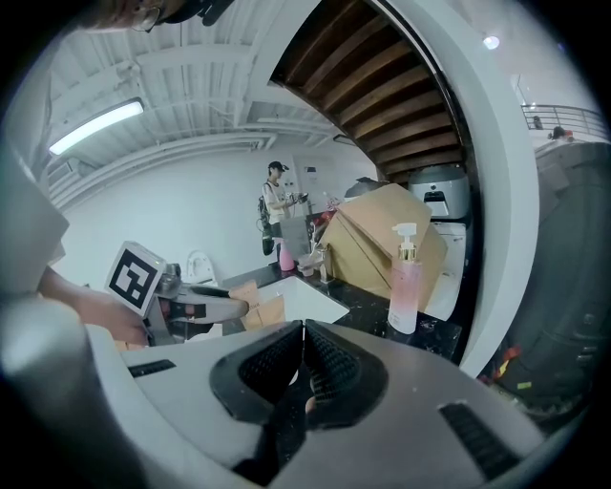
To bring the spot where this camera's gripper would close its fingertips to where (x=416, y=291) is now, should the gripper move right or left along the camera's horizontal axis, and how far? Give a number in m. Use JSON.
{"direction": "right", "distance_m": 0.246}

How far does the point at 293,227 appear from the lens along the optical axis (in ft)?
3.836

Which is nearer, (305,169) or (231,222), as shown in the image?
(231,222)

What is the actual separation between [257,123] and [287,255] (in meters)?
2.170

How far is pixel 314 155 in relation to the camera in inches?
117.28

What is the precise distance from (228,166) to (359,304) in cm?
277.3

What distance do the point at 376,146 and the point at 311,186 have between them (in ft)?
5.231

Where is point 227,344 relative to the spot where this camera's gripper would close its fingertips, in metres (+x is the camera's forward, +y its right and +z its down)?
(-0.044, -0.034, -0.002)

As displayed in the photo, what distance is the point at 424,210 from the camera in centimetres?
56.0

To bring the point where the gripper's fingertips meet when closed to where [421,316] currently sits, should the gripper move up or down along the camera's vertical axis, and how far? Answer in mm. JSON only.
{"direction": "down", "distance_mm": 136}

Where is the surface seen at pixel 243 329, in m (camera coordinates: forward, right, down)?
(0.415, -0.200, 0.266)

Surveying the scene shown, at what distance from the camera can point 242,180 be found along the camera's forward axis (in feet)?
7.476

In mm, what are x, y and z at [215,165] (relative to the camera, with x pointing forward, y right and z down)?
(2013, -1520, -1398)

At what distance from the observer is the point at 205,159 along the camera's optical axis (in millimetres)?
1916

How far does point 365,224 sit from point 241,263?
2.426 m

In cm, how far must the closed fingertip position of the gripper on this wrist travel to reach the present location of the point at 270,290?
60.7

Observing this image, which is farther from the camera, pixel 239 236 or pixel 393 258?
pixel 239 236

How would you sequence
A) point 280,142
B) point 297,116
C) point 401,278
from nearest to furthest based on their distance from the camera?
point 401,278 → point 297,116 → point 280,142

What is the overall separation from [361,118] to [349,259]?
1987mm

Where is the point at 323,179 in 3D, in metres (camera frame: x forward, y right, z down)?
(3.152, 0.428, -1.611)

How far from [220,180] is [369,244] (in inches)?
102.20

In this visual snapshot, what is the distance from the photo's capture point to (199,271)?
197.6 centimetres

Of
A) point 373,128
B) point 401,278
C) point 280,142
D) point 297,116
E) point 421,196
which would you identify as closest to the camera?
point 401,278

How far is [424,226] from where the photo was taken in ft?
1.502

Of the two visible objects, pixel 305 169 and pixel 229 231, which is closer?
pixel 229 231

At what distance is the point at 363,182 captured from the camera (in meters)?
1.409

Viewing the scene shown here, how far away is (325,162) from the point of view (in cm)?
314.1
